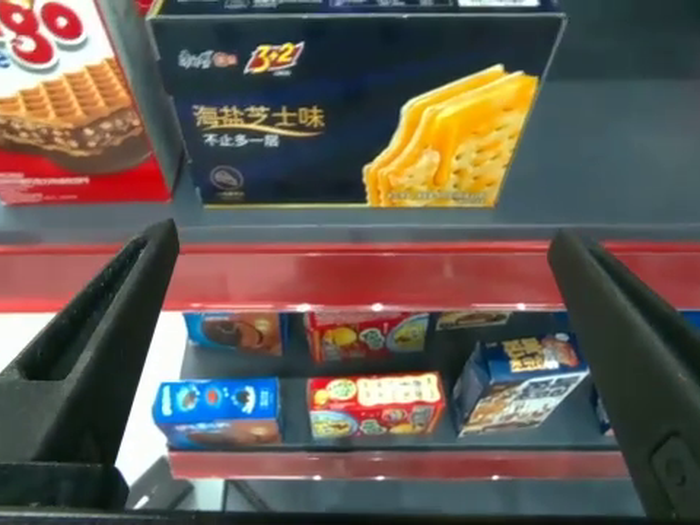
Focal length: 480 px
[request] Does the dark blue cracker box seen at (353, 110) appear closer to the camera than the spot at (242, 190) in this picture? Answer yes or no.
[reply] yes
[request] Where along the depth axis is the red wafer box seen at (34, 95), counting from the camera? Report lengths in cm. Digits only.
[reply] 17.0
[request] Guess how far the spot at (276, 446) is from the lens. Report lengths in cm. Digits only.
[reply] 48.2
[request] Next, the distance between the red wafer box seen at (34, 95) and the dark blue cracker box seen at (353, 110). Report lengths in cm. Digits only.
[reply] 11.7
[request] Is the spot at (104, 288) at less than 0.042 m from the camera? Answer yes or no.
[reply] no
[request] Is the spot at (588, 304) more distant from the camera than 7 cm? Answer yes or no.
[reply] yes
